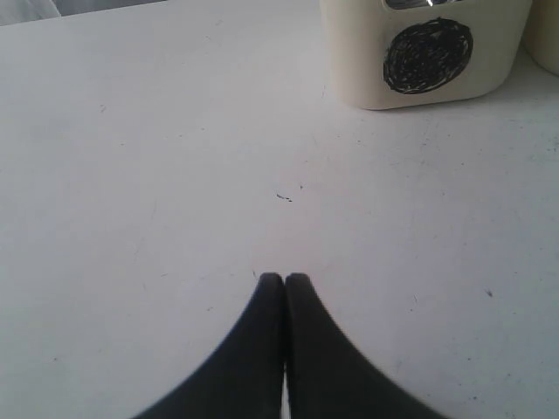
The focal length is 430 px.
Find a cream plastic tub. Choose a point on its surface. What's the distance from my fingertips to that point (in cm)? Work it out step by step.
Where the fingertips would meet: pixel (283, 304), depth ≈ 12.0 cm
Cream plastic tub: pixel (451, 51), depth ≈ 32.7 cm
Forward = object depth - fingertip depth = 32.7 - 12.0 = 20.7 cm
Right of the fingertips ≈ 12.9 cm
Down from the fingertips ≈ -13.6 cm
Straight-line distance = √(forward² + right² + down²) = √(20.7² + 12.9² + (-13.6)²) = 27.9 cm
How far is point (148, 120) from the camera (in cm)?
42.4
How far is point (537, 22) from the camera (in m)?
0.364
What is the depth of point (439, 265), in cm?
25.9
